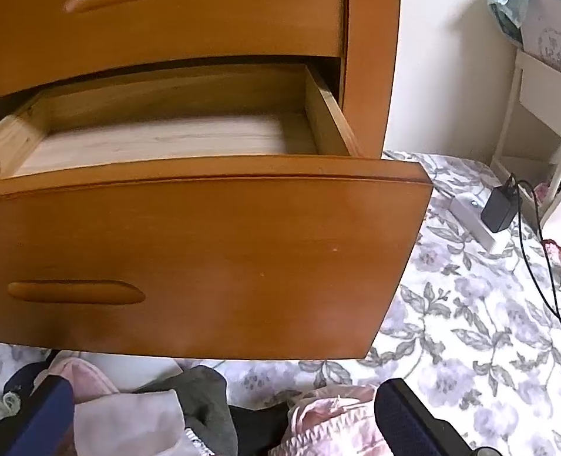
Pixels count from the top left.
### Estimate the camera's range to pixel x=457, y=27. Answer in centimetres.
58.6 centimetres.

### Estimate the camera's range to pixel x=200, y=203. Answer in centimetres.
15.1 centimetres.

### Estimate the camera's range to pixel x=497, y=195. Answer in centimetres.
47.7 centimetres.

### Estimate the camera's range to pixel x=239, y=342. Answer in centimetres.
22.1 centimetres.

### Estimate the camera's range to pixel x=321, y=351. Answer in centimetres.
23.2 centimetres.

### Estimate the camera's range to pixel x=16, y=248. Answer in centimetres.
16.0 centimetres.

